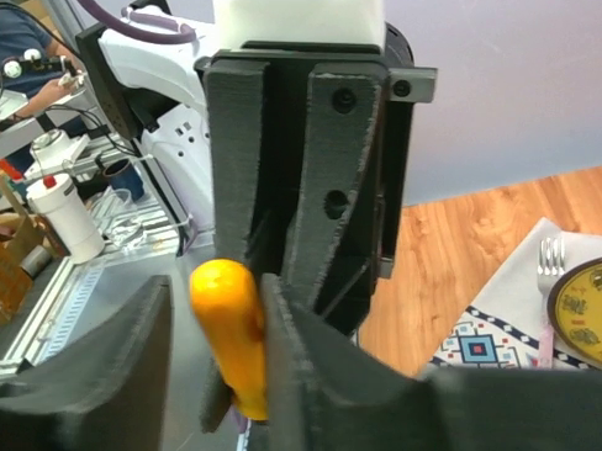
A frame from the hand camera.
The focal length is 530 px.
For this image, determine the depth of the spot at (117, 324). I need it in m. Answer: 0.100 m
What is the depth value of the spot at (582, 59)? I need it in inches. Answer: 28.1 in
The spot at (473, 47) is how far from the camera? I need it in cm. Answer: 71.2 cm
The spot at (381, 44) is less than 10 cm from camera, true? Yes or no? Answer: no
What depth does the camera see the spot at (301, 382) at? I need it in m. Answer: 0.075 m
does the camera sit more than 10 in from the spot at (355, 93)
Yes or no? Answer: no
